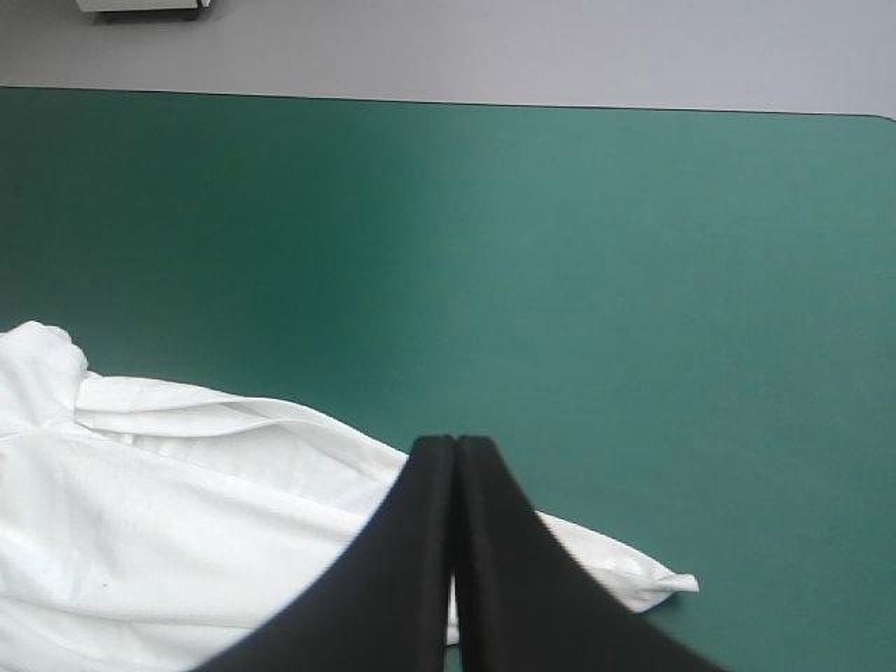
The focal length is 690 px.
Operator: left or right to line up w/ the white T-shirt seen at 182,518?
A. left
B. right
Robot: A.
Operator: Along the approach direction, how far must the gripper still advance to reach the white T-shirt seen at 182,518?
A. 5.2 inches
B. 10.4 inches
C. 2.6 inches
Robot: B.
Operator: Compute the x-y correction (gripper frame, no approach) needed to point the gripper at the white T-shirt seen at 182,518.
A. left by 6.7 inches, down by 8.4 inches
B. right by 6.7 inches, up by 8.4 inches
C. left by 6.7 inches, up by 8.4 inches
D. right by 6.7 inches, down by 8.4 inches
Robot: A.
